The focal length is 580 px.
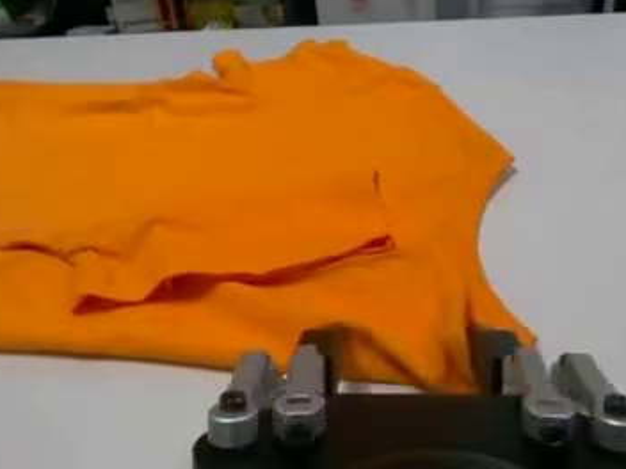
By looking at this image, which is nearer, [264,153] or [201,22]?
[264,153]

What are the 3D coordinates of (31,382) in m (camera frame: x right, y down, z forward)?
(-0.116, 0.061, 0.259)

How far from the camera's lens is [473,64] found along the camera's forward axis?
47.4 centimetres

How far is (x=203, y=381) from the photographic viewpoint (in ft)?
0.799

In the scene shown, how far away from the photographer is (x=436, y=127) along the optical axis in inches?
14.95

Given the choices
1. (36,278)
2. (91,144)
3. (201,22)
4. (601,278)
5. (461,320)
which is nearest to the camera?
(461,320)

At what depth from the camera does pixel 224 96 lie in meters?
0.454

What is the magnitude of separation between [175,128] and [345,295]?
23.7 cm

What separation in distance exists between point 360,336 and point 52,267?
17.2 centimetres

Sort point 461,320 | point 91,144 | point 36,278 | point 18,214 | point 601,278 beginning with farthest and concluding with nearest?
point 91,144 > point 18,214 > point 36,278 > point 601,278 > point 461,320

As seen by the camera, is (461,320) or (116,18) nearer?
(461,320)

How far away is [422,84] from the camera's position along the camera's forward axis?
43.1cm

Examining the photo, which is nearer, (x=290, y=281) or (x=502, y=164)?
(x=290, y=281)

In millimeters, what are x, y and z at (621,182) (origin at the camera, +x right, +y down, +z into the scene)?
(176, -30, 313)

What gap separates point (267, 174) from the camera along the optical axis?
36.5 centimetres

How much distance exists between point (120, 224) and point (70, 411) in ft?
0.400

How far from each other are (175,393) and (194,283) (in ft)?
0.192

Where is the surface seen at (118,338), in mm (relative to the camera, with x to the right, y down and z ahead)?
(-82, 44, 263)

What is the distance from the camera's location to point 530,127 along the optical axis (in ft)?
1.241

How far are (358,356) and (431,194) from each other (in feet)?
0.397

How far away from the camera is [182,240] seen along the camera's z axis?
309 mm

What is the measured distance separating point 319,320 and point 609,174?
0.196m

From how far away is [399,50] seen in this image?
0.517 m
